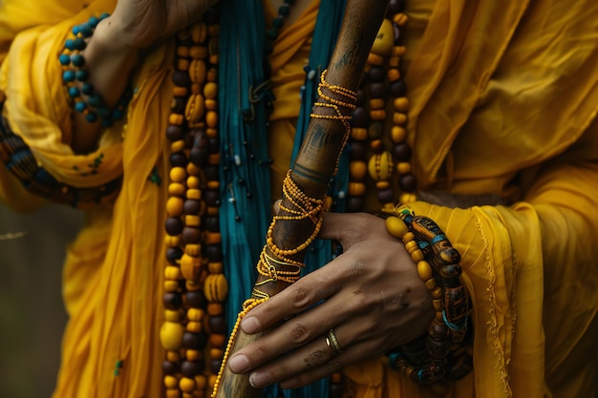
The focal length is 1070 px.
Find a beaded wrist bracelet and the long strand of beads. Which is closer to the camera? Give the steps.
Beaded wrist bracelet: pixel (445, 302), depth ≈ 56.9 cm
Long strand of beads: pixel (212, 219), depth ≈ 63.9 cm
Comparison: 56.9 < 63.9
Closer: beaded wrist bracelet
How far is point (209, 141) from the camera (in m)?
0.635
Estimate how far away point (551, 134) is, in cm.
62.5
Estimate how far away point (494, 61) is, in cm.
61.5
